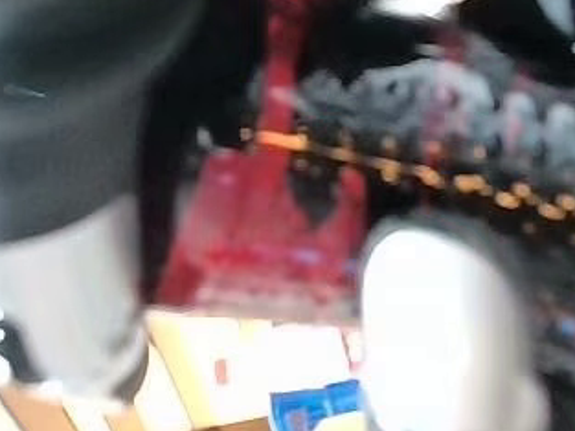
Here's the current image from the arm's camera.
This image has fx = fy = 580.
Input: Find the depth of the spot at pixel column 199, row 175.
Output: 3.8 inches
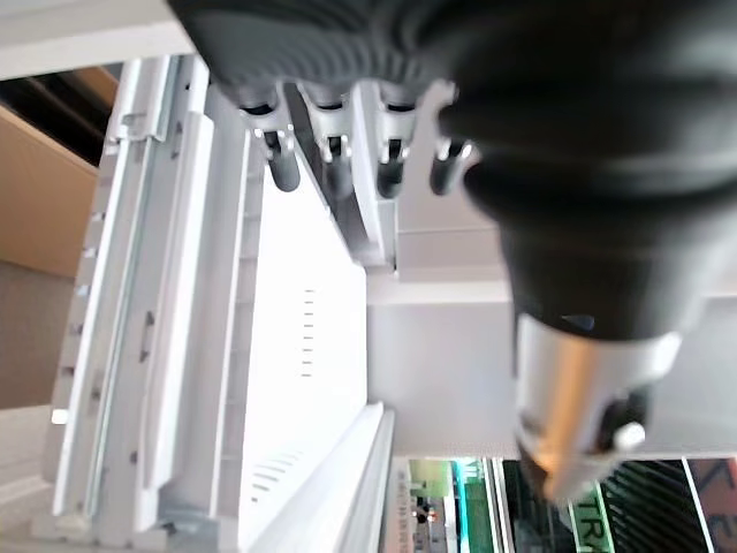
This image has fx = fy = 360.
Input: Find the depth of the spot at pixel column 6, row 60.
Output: 6.5 inches
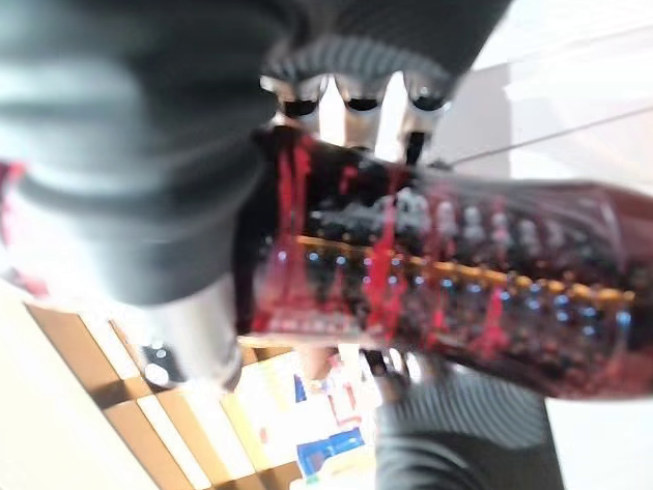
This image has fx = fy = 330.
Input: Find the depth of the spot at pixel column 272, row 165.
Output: 3.2 inches
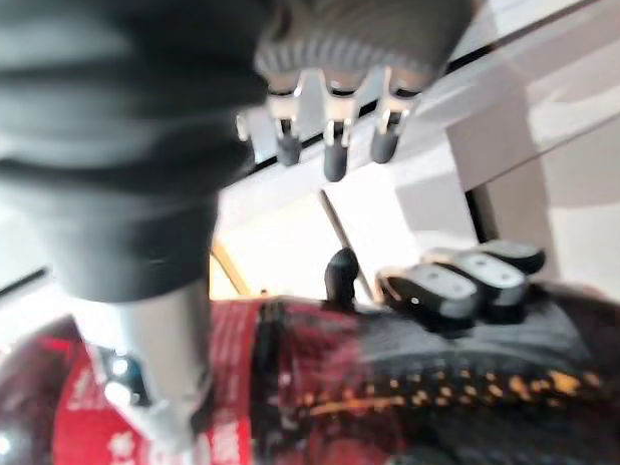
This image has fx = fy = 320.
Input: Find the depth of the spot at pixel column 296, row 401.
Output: 3.2 inches
